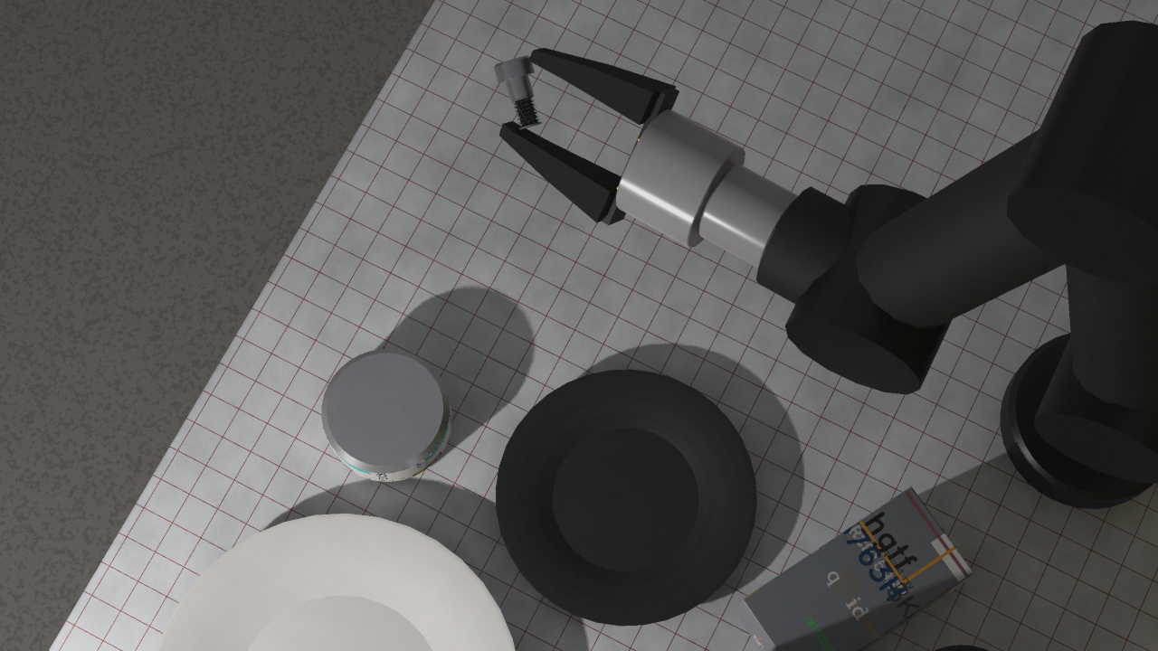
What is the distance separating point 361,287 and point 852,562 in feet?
1.264

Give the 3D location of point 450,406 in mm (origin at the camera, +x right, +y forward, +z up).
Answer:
(-86, 1298, -54)

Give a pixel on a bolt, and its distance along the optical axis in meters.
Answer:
(519,88), 1.248 meters

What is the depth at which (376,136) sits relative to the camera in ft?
4.538

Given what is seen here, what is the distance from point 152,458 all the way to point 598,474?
2.804 ft

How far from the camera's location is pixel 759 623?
1227 millimetres

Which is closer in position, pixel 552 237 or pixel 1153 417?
pixel 1153 417

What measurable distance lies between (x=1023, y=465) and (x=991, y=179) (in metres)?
0.338

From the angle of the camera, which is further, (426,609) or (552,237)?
(552,237)

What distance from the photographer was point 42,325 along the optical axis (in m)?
2.072

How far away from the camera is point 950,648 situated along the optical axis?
1089 mm

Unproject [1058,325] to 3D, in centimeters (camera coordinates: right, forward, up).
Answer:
(32.9, 134.4, 0.0)

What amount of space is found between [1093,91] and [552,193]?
0.515 meters

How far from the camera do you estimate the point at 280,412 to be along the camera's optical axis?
132.4 cm

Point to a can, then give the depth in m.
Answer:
[386,415], 1.288 m

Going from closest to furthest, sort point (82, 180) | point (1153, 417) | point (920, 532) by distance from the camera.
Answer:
point (1153, 417) → point (920, 532) → point (82, 180)

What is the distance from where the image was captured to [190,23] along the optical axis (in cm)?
217.5

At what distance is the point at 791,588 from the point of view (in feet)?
4.046

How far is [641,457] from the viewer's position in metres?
1.312
